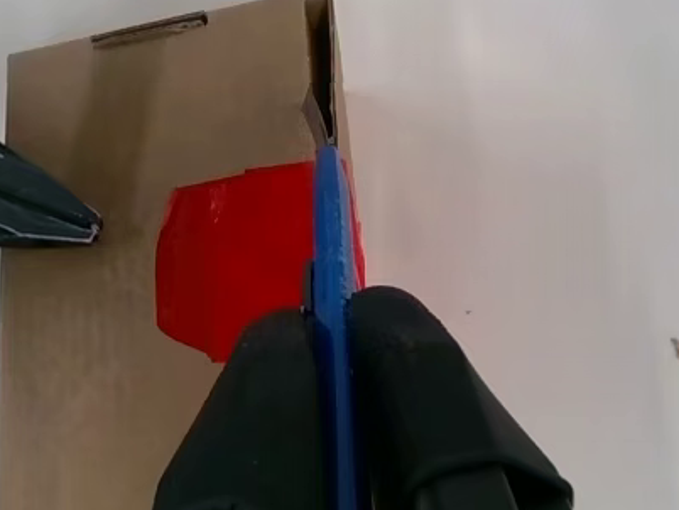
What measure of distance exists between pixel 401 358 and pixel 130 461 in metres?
0.094

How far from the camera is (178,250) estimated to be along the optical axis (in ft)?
0.502

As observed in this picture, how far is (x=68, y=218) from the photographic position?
0.496 feet

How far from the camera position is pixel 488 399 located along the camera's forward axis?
0.067 meters

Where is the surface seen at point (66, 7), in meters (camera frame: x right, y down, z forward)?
(-0.119, -0.108, 0.282)

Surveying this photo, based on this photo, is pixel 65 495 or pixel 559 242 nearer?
pixel 65 495

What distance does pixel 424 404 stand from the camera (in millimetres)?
64

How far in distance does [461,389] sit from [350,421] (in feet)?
0.044

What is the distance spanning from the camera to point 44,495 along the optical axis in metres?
0.143

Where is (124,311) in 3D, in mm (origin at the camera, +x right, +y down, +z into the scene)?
(-50, 13, 152)

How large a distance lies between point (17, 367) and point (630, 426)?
173 mm

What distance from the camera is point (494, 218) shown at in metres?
0.221

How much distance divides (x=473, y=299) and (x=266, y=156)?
0.094 m

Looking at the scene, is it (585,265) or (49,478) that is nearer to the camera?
(49,478)

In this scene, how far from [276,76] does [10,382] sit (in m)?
0.097

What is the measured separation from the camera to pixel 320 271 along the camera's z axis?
0.309 ft

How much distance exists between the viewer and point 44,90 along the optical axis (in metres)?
0.174

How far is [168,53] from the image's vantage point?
0.168 meters

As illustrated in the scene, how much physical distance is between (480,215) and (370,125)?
0.166 ft

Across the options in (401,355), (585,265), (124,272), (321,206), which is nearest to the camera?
(401,355)

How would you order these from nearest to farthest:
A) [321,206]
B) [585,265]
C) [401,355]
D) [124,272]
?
[401,355], [321,206], [124,272], [585,265]

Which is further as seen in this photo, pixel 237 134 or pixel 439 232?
pixel 439 232

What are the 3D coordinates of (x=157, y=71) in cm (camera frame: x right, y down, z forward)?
(-4.7, -4.7, 16.8)
